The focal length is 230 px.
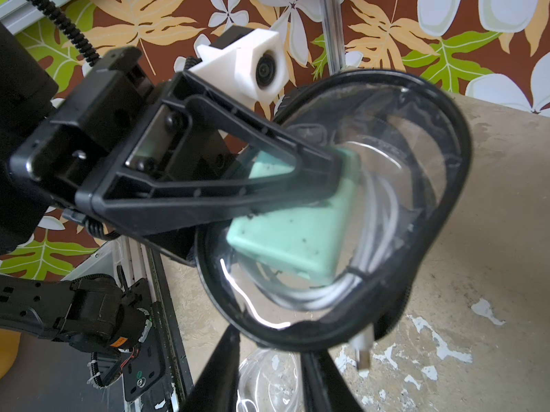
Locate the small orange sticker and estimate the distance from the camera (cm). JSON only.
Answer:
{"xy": [117, 342], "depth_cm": 37.8}

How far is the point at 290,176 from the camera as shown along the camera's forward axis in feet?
0.260

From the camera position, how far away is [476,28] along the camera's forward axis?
0.418 meters

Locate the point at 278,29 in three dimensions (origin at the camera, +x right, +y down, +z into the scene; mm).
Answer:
(9, -419, 586)

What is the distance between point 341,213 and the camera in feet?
0.255

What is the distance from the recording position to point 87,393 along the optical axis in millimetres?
400

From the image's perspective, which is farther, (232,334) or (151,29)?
(151,29)

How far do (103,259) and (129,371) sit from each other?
12.10 inches

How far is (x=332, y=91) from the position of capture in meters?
0.100

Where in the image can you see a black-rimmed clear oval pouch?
[403, 160]

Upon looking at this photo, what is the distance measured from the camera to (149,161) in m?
0.085

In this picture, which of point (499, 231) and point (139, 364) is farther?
point (139, 364)

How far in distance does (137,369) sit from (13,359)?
1.165 ft

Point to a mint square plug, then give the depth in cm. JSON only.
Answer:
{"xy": [289, 232], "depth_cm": 7.9}

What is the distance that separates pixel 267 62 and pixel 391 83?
88mm

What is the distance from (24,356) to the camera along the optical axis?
0.496 m

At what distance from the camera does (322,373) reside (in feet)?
0.223

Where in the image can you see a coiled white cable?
(332, 296)

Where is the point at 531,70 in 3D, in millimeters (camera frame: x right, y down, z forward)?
(423, -209, 394)

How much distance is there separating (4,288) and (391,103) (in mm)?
435

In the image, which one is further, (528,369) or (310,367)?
(528,369)
